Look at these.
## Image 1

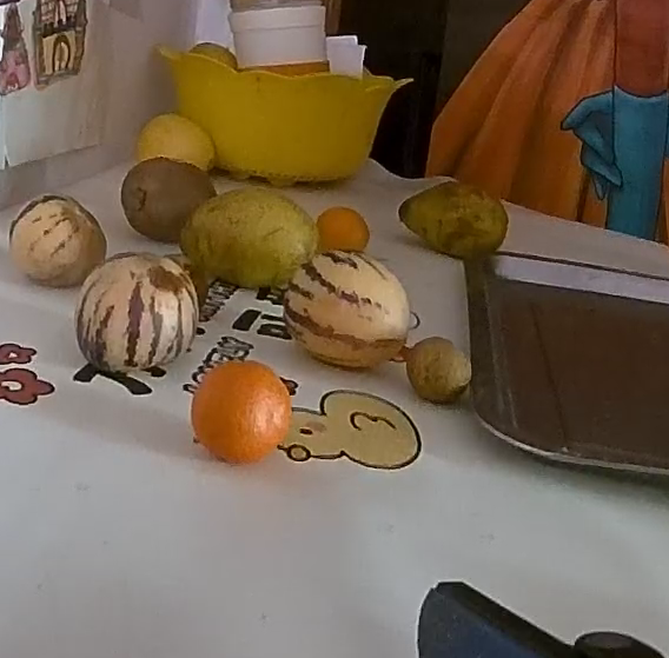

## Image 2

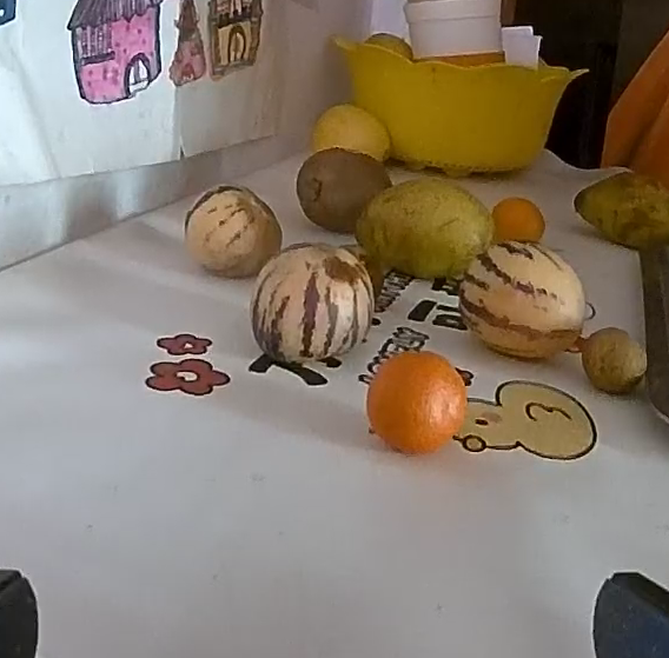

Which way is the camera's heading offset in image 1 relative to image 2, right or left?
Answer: Right.
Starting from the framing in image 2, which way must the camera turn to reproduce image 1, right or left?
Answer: Right.
